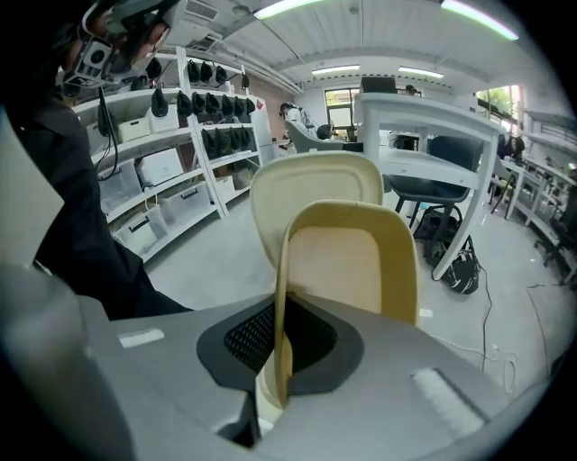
> Give the depth of the spot at pixel x=240, y=136 relative to the camera. (Unit: mm)
Around 1531 mm
> Give the depth of the spot at pixel x=211, y=264 relative to the camera. (Unit: mm)
Around 936 mm
> Give the depth of the spot at pixel x=214, y=197 relative to the camera. (Unit: mm)
Around 1395 mm
> Give the depth of the spot at pixel x=255, y=140 relative to the camera. (Unit: mm)
Around 1845 mm
> Give the depth of the spot at pixel x=211, y=126 relative to the camera. (Unit: mm)
Around 1155 mm
> Give the depth of the spot at pixel x=207, y=294 relative to the camera. (Unit: mm)
Around 722 mm
> Depth to the spot at pixel x=353, y=147, please. (Unit: mm)
Around 444 mm
